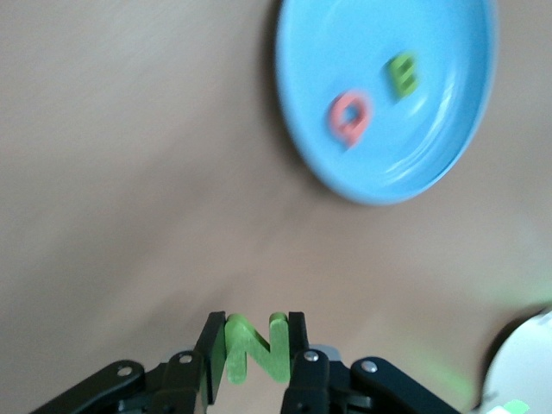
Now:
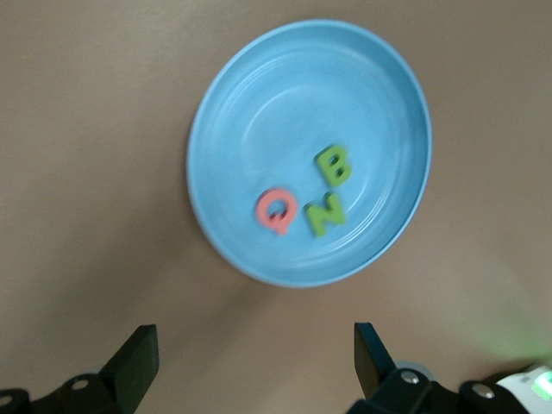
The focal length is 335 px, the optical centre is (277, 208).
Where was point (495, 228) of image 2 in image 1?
[523, 166]
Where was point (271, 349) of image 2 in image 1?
[330, 285]
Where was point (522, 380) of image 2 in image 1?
[540, 323]
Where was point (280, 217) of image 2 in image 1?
[351, 128]
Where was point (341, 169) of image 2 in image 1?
[410, 78]
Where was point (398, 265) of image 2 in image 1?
[446, 196]
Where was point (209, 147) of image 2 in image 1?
[292, 32]
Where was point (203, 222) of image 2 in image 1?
[291, 111]
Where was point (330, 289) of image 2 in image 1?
[388, 218]
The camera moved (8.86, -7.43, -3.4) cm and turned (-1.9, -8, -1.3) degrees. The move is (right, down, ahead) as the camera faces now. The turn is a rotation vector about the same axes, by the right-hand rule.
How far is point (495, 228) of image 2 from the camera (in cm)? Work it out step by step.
Same point in image 1: (523, 166)
Lens distortion: small
With the camera's turn undone = (523, 166) rotated by (1.9, 8, 1.3) degrees = (607, 156)
Shift in x = 607 - 495 = 112 px
Pixels from centre = 607 - 277 = 330 px
Depth = (focal length * move right - pixels from centre * move ahead) / shift = (335 * 8.86 - 330 * (-3.4)) / 112 = (2968.1 - (-1122)) / 112 = 4090.1 / 112 = 36.5 cm
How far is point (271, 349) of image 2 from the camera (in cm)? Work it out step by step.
Same point in image 1: (330, 285)
Lens distortion: small
With the camera's turn undone = (330, 285) rotated by (1.9, 8, 1.3) degrees = (377, 277)
Shift in x = 377 - 271 = 106 px
Pixels from centre = 377 - 277 = 100 px
Depth = (focal length * move right - pixels from centre * move ahead) / shift = (335 * 8.86 - 100 * (-3.4)) / 106 = (2968.1 - (-340)) / 106 = 3308.1 / 106 = 31.2 cm
